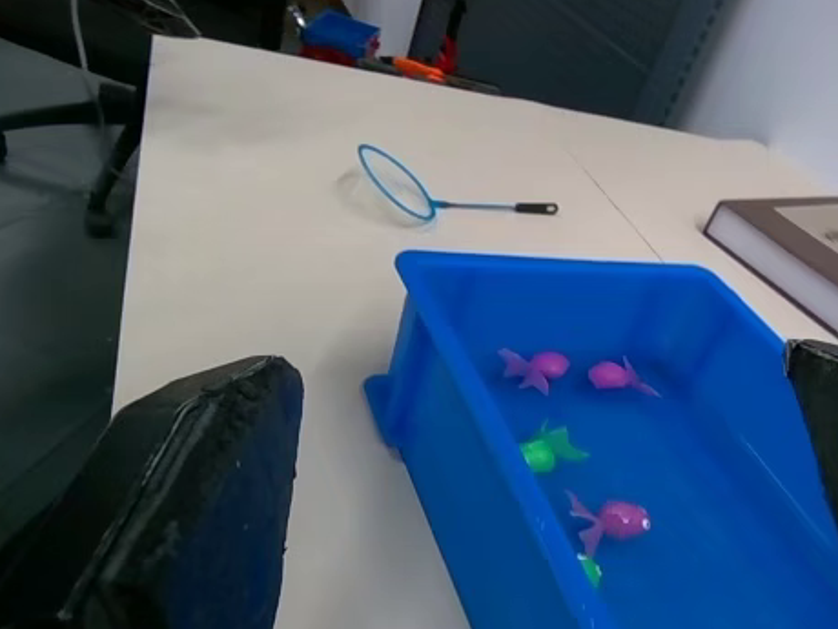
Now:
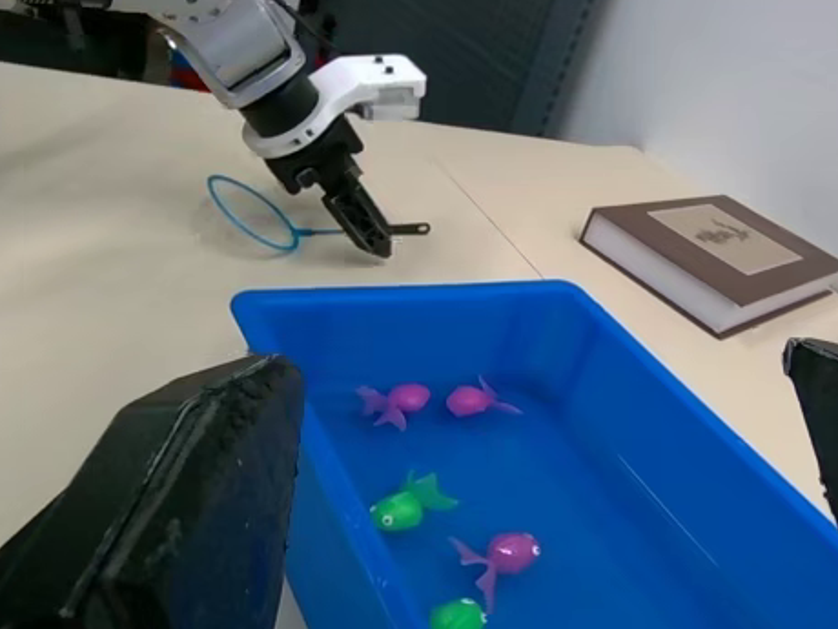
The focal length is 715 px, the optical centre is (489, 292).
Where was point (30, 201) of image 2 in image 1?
[201, 159]
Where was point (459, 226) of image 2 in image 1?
[586, 210]
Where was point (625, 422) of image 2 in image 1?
[753, 409]
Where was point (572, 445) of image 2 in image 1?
[697, 427]
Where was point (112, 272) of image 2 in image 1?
[272, 228]
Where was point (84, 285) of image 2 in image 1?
[249, 238]
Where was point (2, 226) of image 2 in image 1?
[179, 180]
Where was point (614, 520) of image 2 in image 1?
[738, 502]
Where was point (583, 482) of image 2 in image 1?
[708, 463]
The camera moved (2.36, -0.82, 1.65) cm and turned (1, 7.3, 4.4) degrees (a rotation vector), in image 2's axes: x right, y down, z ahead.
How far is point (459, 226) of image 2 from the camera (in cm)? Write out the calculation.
In image 1: (586, 210)
Lens distortion: small
With the camera's turn undone = (586, 210) rotated by (-1, -7.3, -4.4) degrees = (488, 220)
Shift in x = 488 − 459 = 29 px
Pixels from centre = 488 − 489 = -1 px
Depth = (focal length × move right − pixels from centre × move ahead) / shift = (715 × 2.36 − (-1) × 1.65) / 29 = (1687.4 − (-1.65)) / 29 = 1689.05 / 29 = 58.2 cm
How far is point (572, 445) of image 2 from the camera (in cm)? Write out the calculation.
In image 1: (697, 427)
Lens distortion: small
With the camera's turn undone = (697, 427) rotated by (-1, -7.3, -4.4) degrees = (612, 423)
Shift in x = 612 − 572 = 40 px
Pixels from centre = 612 − 489 = 123 px
Depth = (focal length × move right − pixels from centre × move ahead) / shift = (715 × 2.36 − 123 × 1.65) / 40 = (1687.4 − 202.95) / 40 = 1484.45 / 40 = 37.1 cm
